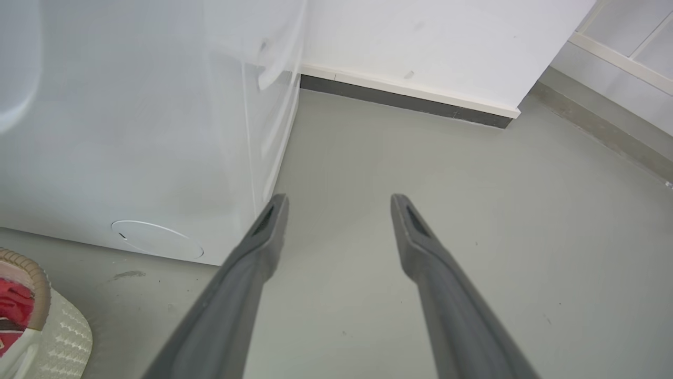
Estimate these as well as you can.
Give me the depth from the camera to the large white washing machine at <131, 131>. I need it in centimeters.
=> 19.3
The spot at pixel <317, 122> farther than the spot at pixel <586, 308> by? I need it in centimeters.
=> 24.0
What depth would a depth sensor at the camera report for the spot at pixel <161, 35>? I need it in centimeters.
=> 13.8
